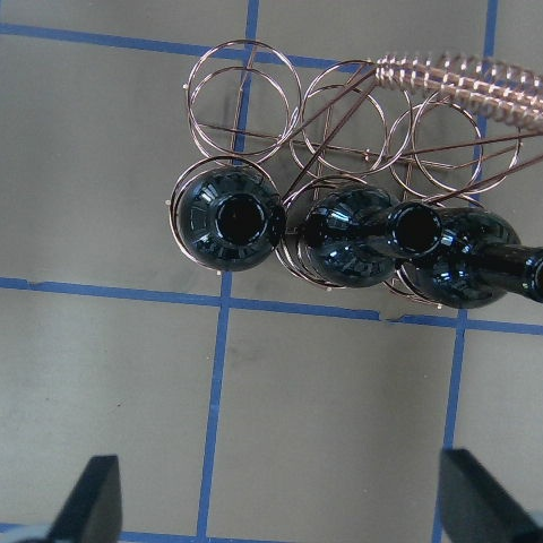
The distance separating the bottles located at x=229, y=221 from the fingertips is 5 inches.
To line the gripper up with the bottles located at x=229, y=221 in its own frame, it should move 1 inch left and 3 inches up.
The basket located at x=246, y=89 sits 16 inches from the gripper's fingertips.
